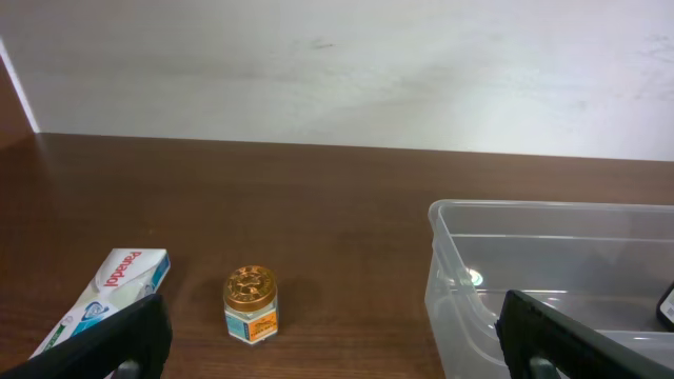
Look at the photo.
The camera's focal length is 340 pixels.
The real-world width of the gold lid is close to 0.039 meters.
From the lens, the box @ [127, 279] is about 0.282 meters away.
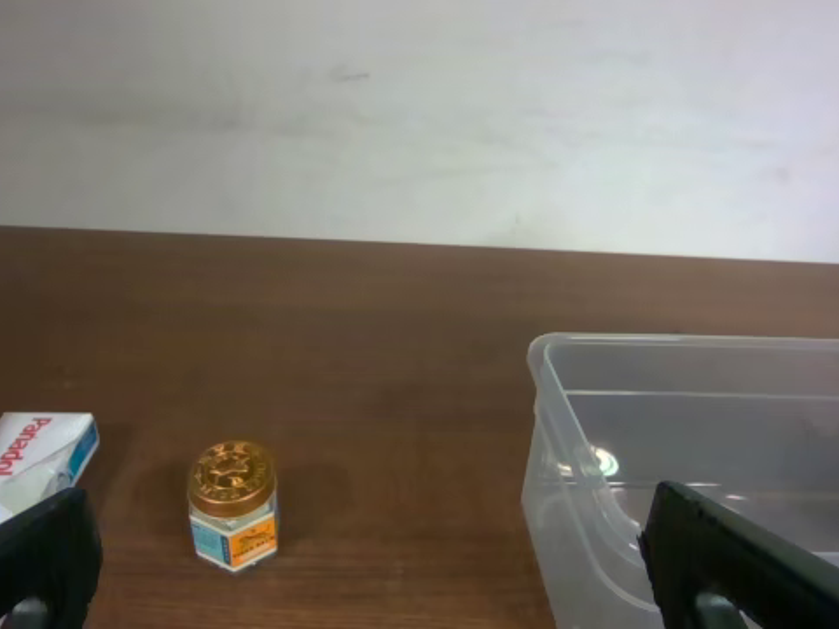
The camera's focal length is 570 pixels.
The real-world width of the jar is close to 0.038 meters.
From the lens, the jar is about 0.251 meters away.
